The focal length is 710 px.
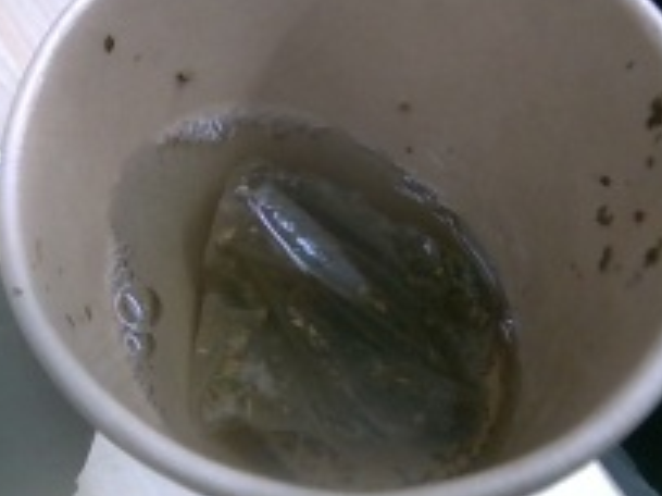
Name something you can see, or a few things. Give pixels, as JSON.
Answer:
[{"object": "paper cup", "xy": [366, 200]}, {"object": "wet teabag", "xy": [350, 334]}]

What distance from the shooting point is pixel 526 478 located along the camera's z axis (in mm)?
57

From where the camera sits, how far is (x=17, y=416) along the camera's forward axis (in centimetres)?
7.2

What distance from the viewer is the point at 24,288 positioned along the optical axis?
63 millimetres

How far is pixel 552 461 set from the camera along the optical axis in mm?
58

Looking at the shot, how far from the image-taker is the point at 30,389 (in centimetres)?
7.3

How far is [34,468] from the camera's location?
7.4 cm
